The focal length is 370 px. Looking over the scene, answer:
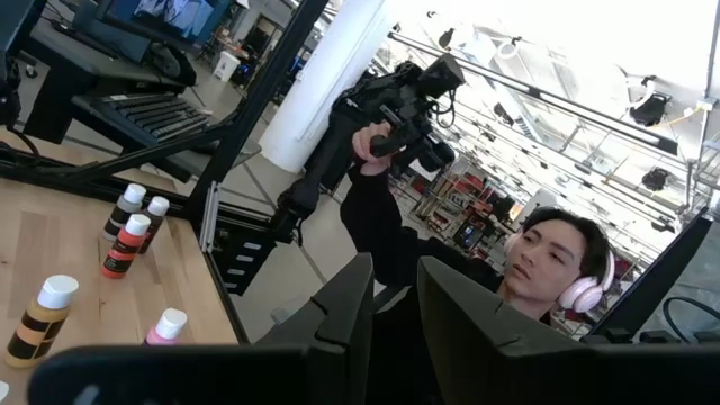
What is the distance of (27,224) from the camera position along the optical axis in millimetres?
421

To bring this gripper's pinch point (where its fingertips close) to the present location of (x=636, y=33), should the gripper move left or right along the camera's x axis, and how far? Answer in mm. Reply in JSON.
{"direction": "right", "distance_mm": 1888}

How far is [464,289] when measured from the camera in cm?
8.0

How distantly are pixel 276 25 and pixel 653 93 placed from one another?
3204mm

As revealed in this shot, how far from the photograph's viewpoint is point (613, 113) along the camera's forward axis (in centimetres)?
327.2

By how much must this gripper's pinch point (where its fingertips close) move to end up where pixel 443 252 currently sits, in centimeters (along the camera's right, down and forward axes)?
(13.8, 6.6, 55.7)

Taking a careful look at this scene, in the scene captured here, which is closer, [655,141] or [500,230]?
[655,141]

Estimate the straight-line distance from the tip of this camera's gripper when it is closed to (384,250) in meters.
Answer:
0.544

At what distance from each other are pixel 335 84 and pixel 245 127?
2802 millimetres

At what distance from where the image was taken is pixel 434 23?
13.477ft

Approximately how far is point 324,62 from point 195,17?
94.36 inches

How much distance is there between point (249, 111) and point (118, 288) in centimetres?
34.7

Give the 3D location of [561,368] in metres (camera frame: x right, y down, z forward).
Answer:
(0.023, 0.019, 0.041)

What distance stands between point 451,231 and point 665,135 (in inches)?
81.22

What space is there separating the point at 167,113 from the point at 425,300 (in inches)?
42.76

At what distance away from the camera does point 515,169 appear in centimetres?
416.4

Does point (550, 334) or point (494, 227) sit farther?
point (494, 227)

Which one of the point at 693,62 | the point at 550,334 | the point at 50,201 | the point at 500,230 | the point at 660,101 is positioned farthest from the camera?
the point at 500,230

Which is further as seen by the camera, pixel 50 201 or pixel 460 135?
pixel 460 135

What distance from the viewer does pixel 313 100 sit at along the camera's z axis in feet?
10.838

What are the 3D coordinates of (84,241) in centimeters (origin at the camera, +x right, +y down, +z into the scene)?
(-35.1, 4.5, 45.5)

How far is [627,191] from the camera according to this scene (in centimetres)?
368.7

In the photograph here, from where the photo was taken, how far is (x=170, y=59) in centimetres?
111.5

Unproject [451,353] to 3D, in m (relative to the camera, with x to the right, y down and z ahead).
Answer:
(0.019, 0.031, 0.077)

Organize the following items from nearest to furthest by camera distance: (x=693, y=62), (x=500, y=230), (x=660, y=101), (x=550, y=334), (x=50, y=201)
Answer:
(x=550, y=334) < (x=50, y=201) < (x=693, y=62) < (x=660, y=101) < (x=500, y=230)

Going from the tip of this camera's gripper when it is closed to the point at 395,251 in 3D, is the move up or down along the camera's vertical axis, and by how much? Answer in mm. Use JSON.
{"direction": "down", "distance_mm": 62}

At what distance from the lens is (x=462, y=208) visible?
4091mm
